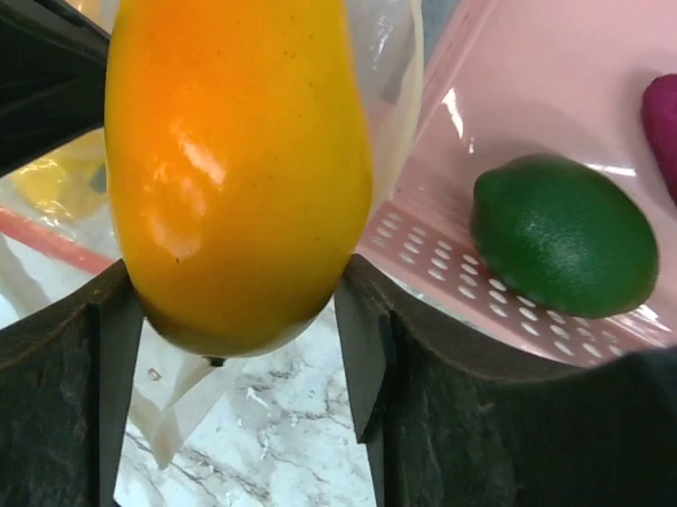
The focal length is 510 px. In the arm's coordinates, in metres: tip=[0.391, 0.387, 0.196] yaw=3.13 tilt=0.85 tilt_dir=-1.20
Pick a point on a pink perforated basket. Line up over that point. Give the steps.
Pink perforated basket: pixel (560, 33)
Going straight down, the gripper lands at: (241, 260)
Offset right in the image ≈ 0.101 m
Offset up in the image ≈ 0.088 m
Image right, in the arm's axes = (cos(yaw), sin(yaw)) = (cos(3.13), sin(3.13)) = (-1.000, 0.012)
Image up, in the arm's axes = (-sin(yaw), cos(yaw)) = (-0.012, -1.000)
Move = offset right * image right + offset up * image up = 0.101 * (-1.000, 0.012) + 0.088 * (-0.012, -1.000) = (-0.102, -0.087) m
Target = tip + move = (0.391, 0.387) + (-0.102, -0.087) = (0.289, 0.300) m
Distance to move = sqrt((-0.102)^2 + (-0.087)^2) = 0.134 m
Lined up before moving (within 0.02 m)? 0.134 >= 0.02, so no
